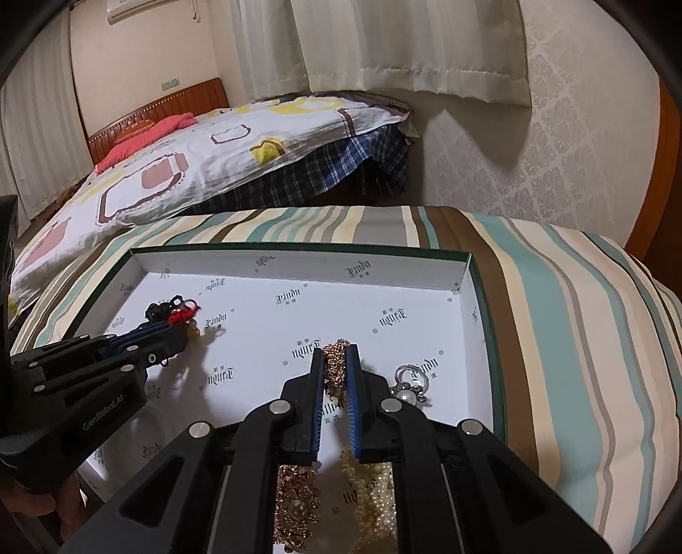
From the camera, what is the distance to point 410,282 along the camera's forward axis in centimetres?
17.9

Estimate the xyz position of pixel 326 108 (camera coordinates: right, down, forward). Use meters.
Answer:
(-0.021, -0.557, 0.648)

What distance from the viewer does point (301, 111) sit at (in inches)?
25.55

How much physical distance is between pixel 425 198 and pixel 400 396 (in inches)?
33.86

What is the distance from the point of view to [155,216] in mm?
450

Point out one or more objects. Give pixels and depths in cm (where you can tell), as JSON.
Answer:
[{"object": "gold chain necklace", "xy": [335, 362]}, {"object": "pearl", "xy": [407, 386], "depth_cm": 12.9}]

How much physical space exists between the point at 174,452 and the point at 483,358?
139mm

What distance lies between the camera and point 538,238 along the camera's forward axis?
0.768ft

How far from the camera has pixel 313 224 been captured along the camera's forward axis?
0.264 m

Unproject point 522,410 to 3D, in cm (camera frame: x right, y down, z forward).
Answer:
(10.8, 6.8, 10.8)

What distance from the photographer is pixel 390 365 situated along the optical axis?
0.145 m

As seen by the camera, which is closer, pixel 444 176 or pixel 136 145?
pixel 444 176

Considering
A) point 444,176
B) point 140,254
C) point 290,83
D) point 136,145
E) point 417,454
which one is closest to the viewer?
point 417,454

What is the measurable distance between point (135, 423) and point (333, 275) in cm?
18.5

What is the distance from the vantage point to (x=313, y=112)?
0.623 m

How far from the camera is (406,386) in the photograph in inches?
5.06

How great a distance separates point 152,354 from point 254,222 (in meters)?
0.201

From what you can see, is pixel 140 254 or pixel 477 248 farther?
pixel 140 254
